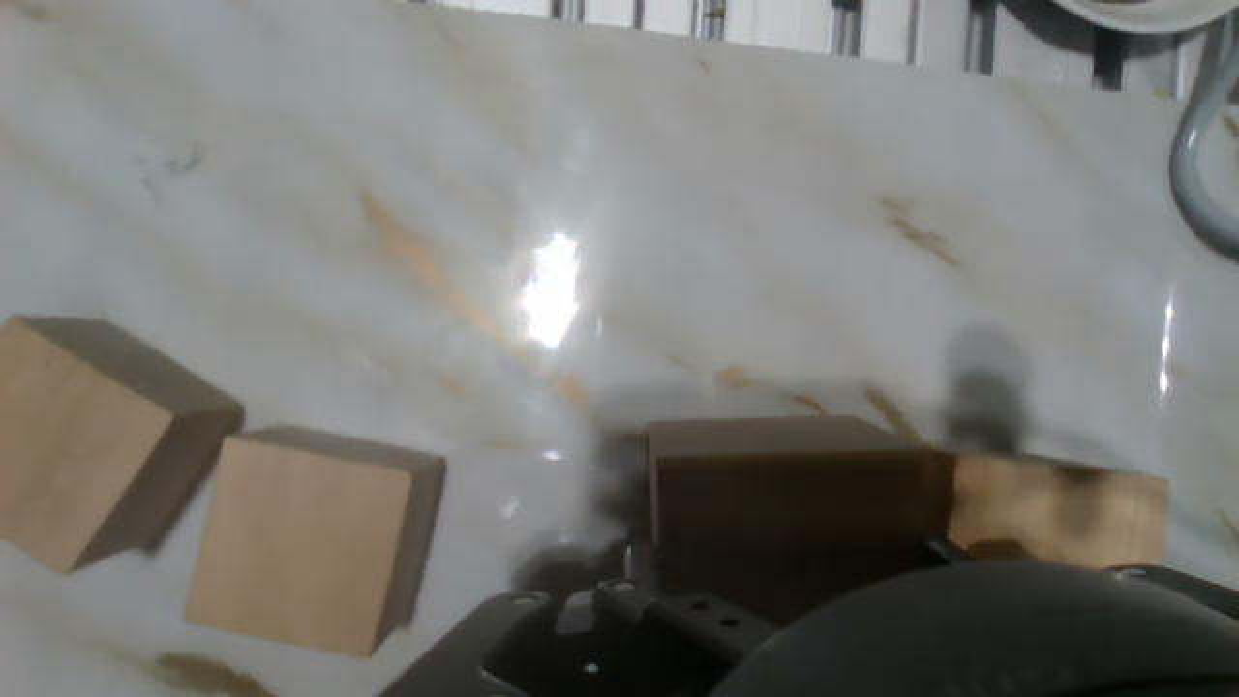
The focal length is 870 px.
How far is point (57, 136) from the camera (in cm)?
27.0
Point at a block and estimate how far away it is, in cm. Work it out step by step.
Pixel: (119, 423)
Opposite edges: (14, 543), (140, 343)
Apparent span = √((140 - 14)² + (543 - 343)²) = 236 px
True span ≈ 6.5 cm
Depth = focal length · true span / apparent span = 870 · 6.5 / 236 = 24.0 cm
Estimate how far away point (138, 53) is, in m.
0.273
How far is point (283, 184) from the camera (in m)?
0.274
